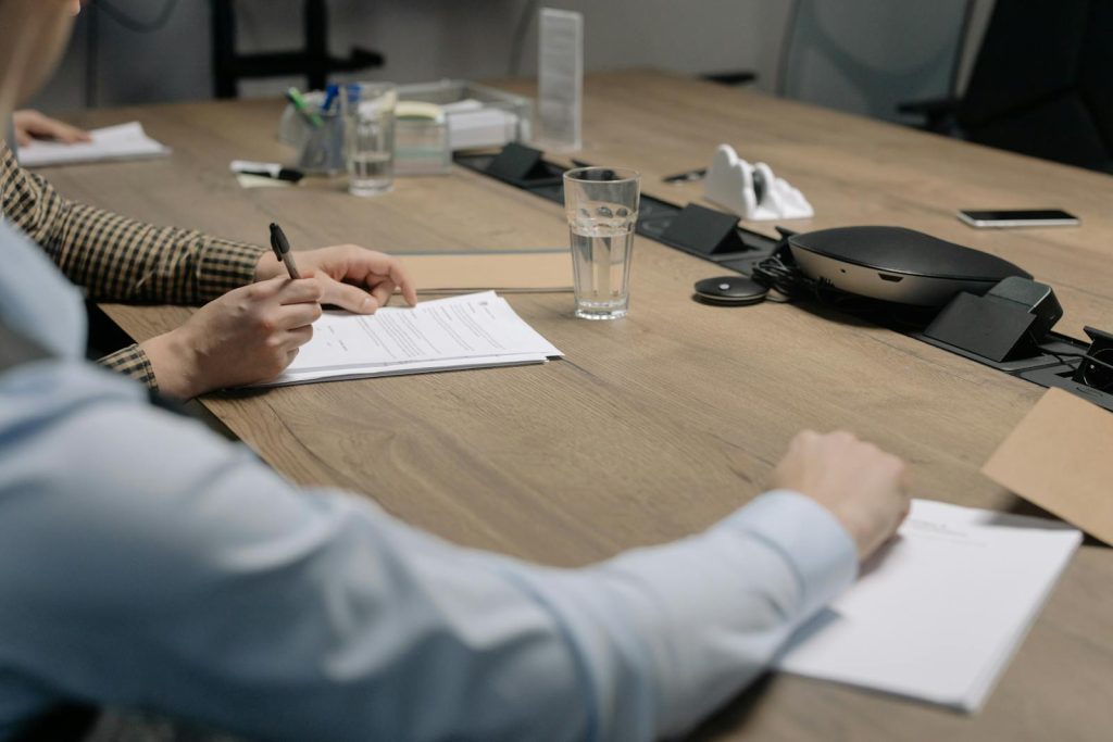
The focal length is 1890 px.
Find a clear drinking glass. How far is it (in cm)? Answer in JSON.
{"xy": [601, 237], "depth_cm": 163.5}
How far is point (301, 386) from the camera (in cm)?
151.1
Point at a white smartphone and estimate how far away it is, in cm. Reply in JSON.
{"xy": [1018, 218], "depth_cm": 194.9}
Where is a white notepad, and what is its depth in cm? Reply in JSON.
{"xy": [417, 340], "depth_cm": 158.9}
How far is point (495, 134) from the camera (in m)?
2.31
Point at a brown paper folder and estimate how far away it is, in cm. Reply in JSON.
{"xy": [490, 272], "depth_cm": 175.4}
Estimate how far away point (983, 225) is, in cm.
193.0
